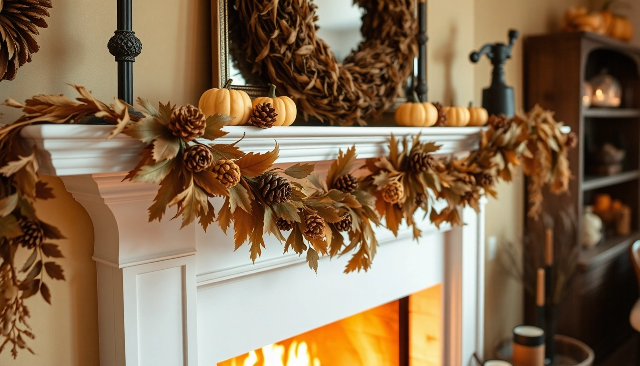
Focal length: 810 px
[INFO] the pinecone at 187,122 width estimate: 0.2 feet.
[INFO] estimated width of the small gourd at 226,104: 0.4 feet.
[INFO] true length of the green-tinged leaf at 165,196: 0.3 feet.
